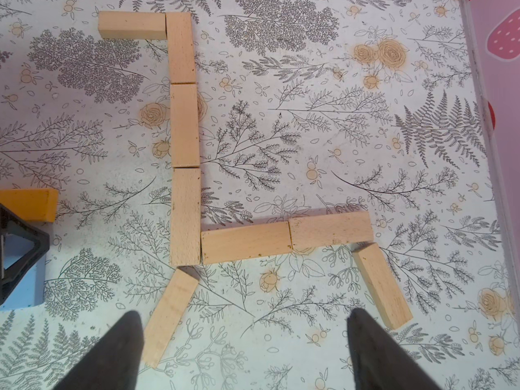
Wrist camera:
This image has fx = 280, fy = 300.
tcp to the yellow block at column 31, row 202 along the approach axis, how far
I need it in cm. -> 15.5 cm
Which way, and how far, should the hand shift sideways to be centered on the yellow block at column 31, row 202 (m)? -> 0.201 m to the left
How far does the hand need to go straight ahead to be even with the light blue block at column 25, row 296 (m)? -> 0.105 m
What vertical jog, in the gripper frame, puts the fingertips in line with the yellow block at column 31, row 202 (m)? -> 0.052 m down
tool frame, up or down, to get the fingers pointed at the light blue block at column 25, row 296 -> down
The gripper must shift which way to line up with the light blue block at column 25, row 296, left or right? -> left
